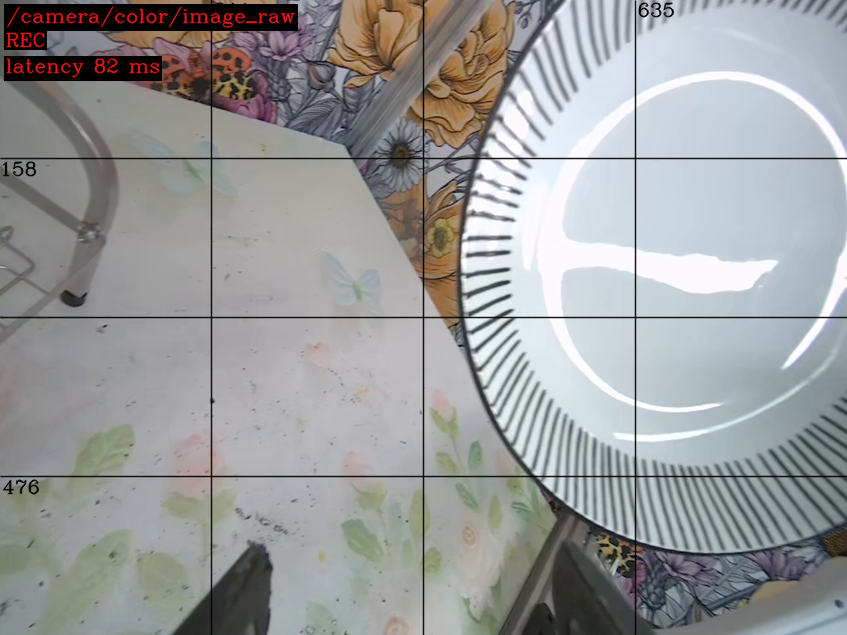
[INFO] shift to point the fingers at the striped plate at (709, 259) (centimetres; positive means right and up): +11.2, +3.7
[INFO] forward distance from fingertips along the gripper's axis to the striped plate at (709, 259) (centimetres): 9.4
